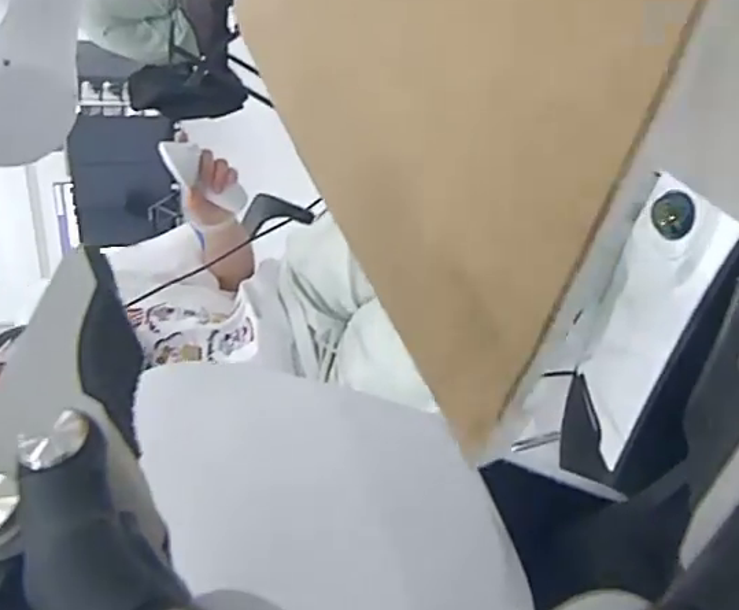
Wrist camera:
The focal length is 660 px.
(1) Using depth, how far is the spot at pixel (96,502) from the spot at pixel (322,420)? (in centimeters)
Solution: ~26cm
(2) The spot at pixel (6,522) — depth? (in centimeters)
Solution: Around 8cm.
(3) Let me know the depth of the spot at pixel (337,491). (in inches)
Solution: I'd say 12in.
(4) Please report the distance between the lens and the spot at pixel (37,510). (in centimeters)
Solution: That's 8cm.
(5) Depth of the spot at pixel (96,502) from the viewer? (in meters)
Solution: The camera is 0.08m from the spot at pixel (96,502).
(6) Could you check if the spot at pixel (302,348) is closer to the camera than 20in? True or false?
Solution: false
